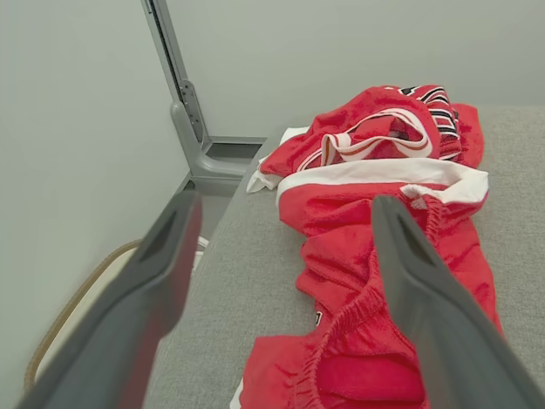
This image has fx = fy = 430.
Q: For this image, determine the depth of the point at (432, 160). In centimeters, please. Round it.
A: 33 cm.
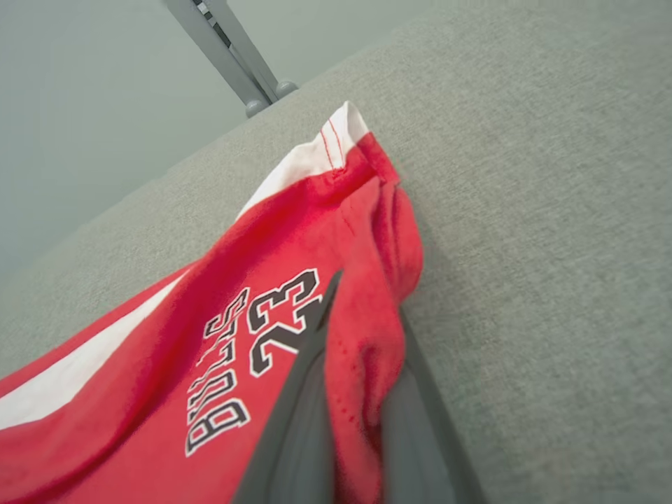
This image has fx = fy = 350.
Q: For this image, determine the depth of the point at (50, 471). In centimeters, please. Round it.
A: 15 cm.
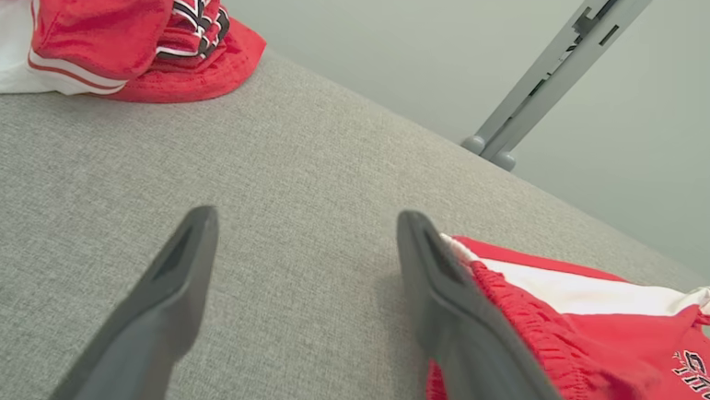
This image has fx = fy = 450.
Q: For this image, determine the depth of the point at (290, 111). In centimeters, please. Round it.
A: 35 cm.
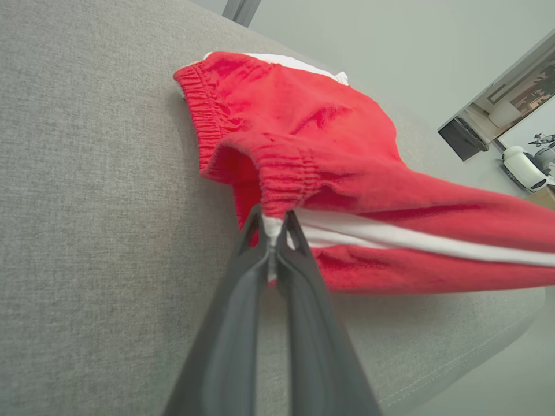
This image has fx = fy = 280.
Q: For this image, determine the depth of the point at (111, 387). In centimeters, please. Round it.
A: 11 cm.
